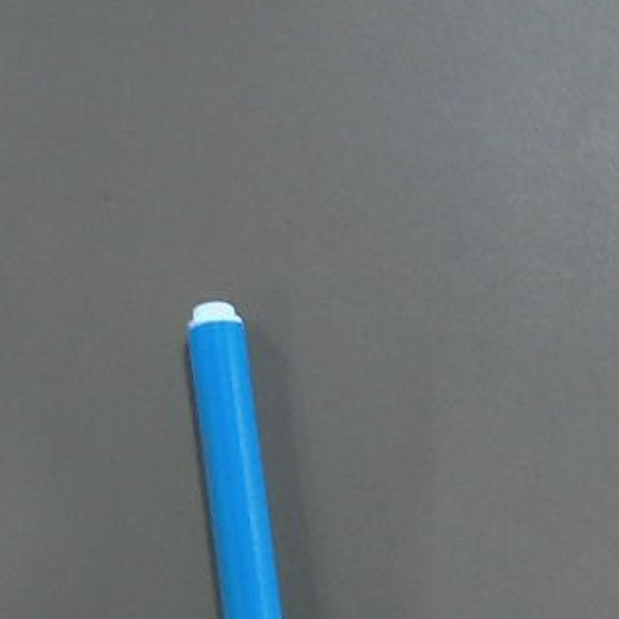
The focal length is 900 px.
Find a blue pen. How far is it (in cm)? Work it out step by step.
Pixel: (215, 330)
Edge pixels: (217, 563), (271, 556)
Apparent size = √((271 − 217)² + (563 − 556)²) = 54 px
True size ≈ 1.4 cm
Distance from the camera = focal length × true size ÷ apparent size = 900 × 1.4 ÷ 54 = 23.3 cm
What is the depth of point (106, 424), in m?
0.26
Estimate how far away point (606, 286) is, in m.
0.25
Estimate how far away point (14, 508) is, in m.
0.26
